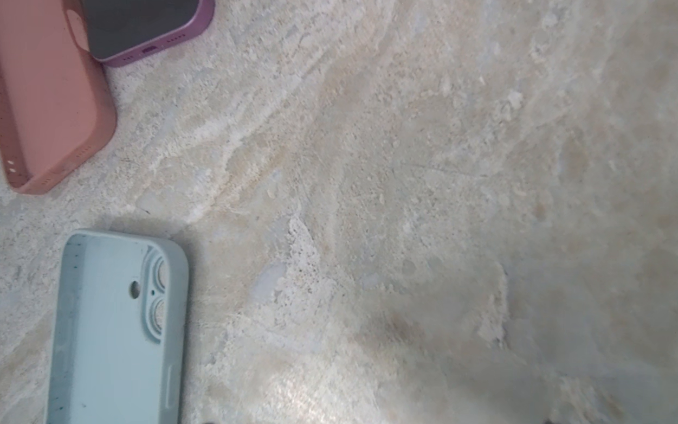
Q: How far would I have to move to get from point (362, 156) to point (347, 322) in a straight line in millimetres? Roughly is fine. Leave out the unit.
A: 59
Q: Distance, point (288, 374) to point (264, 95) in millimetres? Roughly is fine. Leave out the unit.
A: 107
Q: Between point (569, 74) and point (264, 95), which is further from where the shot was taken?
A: point (264, 95)
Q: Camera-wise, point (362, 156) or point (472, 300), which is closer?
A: point (472, 300)
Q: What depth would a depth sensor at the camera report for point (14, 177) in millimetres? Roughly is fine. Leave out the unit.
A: 220
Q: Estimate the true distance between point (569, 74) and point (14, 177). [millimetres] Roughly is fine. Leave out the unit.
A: 271
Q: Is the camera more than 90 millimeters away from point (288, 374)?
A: yes
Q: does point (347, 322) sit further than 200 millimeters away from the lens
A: no
